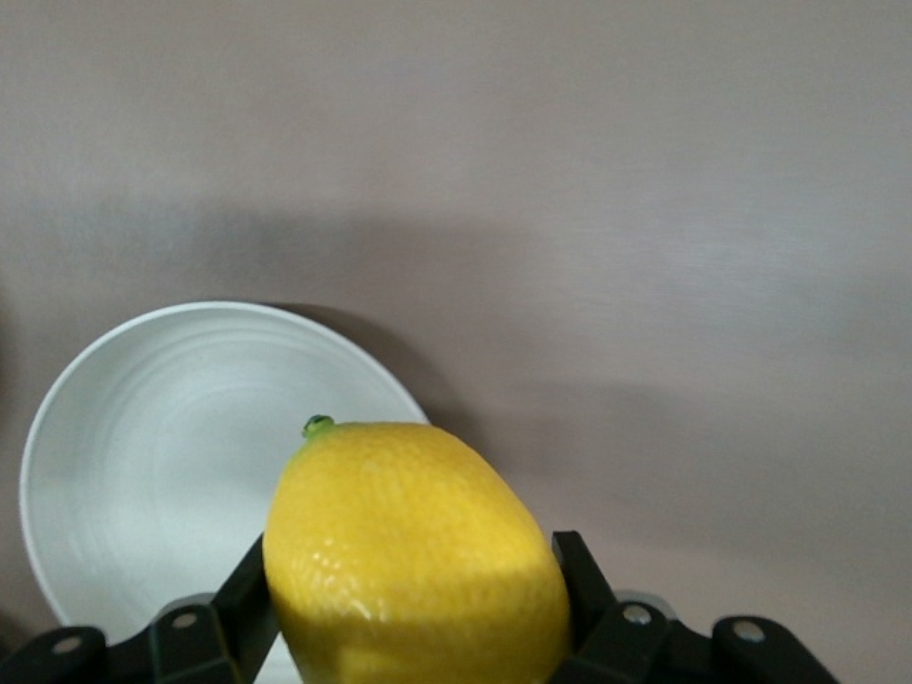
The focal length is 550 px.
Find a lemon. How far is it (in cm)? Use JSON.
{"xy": [413, 556], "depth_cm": 11.4}
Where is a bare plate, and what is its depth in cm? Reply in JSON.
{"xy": [144, 456], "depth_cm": 23.7}
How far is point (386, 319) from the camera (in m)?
0.235
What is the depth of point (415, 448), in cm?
13.9
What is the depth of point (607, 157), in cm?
22.1
